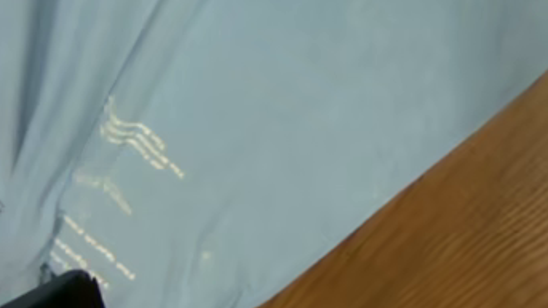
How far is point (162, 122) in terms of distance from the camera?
1.124ft

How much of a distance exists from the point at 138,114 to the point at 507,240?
0.24 m

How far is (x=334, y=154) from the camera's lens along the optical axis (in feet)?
0.95

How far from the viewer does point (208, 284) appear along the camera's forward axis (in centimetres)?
39.2

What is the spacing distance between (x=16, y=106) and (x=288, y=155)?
221 mm

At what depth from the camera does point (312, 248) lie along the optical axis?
1.077ft

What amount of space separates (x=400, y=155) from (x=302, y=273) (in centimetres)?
11.6

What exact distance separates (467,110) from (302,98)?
0.09 metres

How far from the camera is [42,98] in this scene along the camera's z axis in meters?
0.39

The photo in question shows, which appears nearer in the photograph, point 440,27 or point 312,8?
point 440,27

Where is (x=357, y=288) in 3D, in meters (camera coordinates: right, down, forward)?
(0.052, 0.083, 0.325)

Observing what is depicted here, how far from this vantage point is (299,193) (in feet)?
1.03

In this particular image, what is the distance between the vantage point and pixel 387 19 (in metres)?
0.24

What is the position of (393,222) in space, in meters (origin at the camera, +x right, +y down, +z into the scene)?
(0.068, 0.039, 0.290)

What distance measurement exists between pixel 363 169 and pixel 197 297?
187 millimetres

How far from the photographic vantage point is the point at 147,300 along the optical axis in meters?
0.44

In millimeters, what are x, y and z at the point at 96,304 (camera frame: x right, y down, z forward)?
(-32, 27, 103)

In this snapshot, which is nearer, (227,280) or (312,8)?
(312,8)

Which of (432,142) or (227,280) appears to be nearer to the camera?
(432,142)

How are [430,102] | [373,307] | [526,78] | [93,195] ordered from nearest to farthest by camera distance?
[526,78] < [430,102] < [373,307] < [93,195]

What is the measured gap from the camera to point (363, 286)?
322 mm

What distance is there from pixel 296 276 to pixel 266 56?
0.487 ft

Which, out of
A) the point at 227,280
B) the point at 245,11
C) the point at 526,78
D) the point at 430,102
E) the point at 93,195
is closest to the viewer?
the point at 526,78
